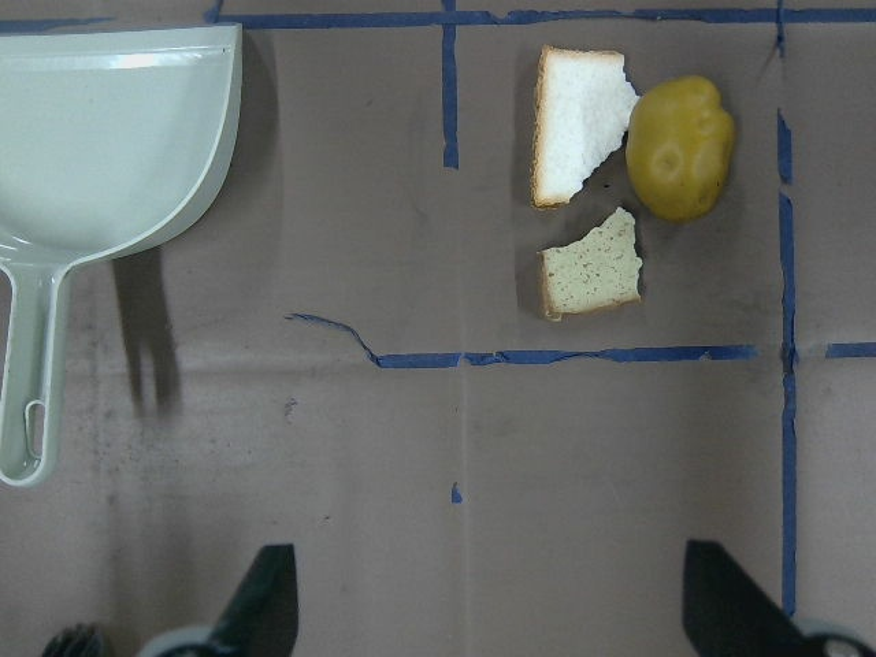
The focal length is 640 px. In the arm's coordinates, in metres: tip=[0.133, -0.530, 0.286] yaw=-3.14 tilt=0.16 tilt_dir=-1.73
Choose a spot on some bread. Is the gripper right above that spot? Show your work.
Bread: at (585, 96)
Spot straight below the gripper: (450, 428)
Offset right in the picture ≈ 0.095 m
Offset up in the picture ≈ 0.224 m
Picture right, in the arm's axes = (cos(yaw), sin(yaw)) = (cos(-3.14), sin(-3.14)) = (-1.000, -0.002)
Picture up, in the arm's axes = (-sin(yaw), cos(yaw)) = (0.002, -1.000)
Move = offset right · picture right + offset up · picture up = 0.095 · (-1.000, -0.002) + 0.224 · (0.002, -1.000) = (-0.095, -0.224) m
Target = tip + move = (0.133, -0.530) + (-0.095, -0.224) = (0.038, -0.754) m
Length of the move = √((-0.095)² + (-0.224)²) = 0.243 m
Lined up (within 0.02 m)? 0.243 ≥ 0.02, so no
